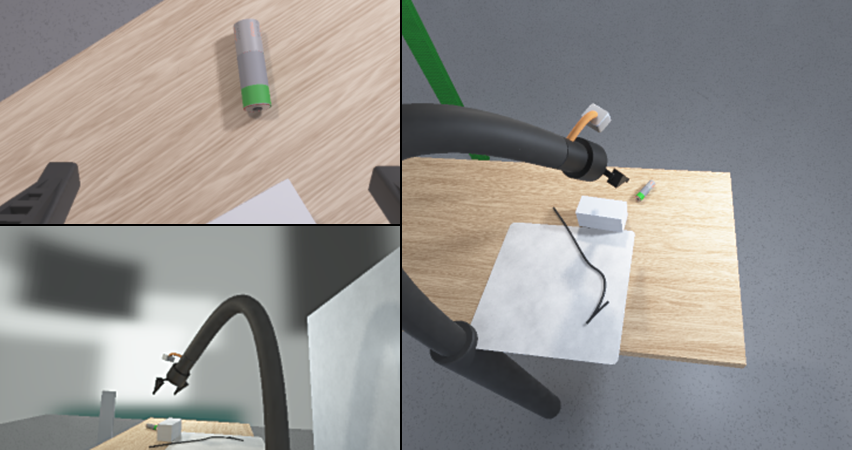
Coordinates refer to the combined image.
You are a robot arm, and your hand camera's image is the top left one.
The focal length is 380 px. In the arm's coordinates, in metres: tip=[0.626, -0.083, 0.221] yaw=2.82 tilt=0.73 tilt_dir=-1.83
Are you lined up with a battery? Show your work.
Battery: pixel (251, 65)
Where the gripper would land if lowered vertically: (219, 196)
Offset right in the image: about 0.025 m
Offset up in the image: about 0.094 m
Image right, in the arm's axes = (cos(yaw), sin(yaw)) = (cos(2.82), sin(2.82)) = (-0.949, 0.316)
Image up, in the arm's axes = (-sin(yaw), cos(yaw)) = (-0.316, -0.949)
Move = offset right * image right + offset up * image up = 0.025 * (-0.949, 0.316) + 0.094 * (-0.316, -0.949) = (-0.053, -0.081) m
Target = tip + move = (0.626, -0.083) + (-0.053, -0.081) = (0.573, -0.164) m
Distance to move = sqrt((-0.053)^2 + (-0.081)^2) = 0.097 m
Lined up (within 0.02 m)? 0.097 >= 0.02, so no
